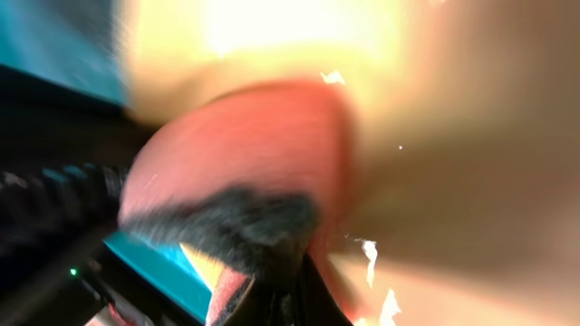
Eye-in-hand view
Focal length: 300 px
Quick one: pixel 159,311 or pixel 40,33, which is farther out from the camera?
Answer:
Pixel 159,311.
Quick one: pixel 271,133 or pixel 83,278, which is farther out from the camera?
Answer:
Pixel 83,278.
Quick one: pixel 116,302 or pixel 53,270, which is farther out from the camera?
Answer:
Pixel 116,302.
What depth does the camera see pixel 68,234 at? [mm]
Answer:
86 mm.
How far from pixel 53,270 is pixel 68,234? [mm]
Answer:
10 mm.
